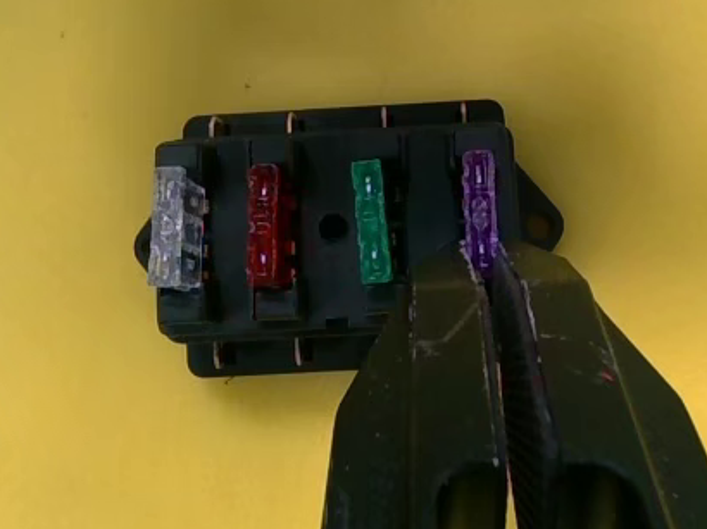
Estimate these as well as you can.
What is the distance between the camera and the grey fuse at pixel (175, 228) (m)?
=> I'd estimate 0.108 meters.
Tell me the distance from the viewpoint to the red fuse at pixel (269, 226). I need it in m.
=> Roughly 0.109 meters from the viewpoint.
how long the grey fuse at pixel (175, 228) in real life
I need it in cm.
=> It's 1.9 centimeters long.
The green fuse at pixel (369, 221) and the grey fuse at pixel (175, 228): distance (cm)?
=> Close to 3.1 centimeters.
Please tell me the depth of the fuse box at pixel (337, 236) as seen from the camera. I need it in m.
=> About 0.118 meters from the camera.
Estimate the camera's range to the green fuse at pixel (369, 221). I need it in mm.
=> The camera is 111 millimeters from the green fuse at pixel (369, 221).
